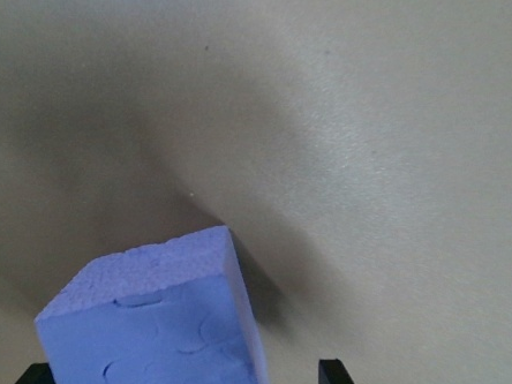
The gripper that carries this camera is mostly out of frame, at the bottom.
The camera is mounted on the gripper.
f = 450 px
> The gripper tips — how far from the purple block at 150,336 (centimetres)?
4.9
